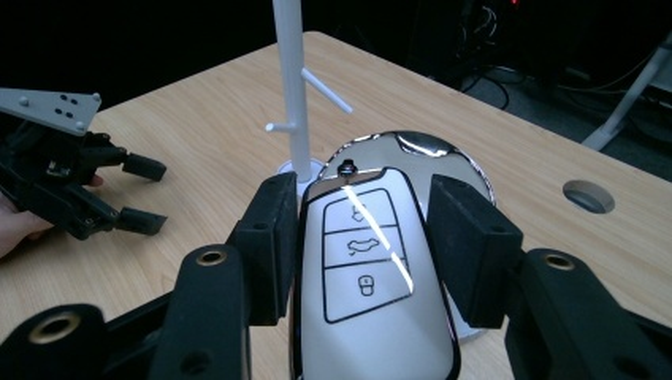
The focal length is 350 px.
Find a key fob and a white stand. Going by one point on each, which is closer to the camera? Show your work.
Key fob: at (371, 330), depth ~ 8.3 cm
White stand: at (607, 130), depth ~ 142.3 cm
Compare the depths: 8.3 < 142.3
Closer: key fob
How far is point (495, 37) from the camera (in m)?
1.84
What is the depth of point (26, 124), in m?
0.26
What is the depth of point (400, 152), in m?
0.25
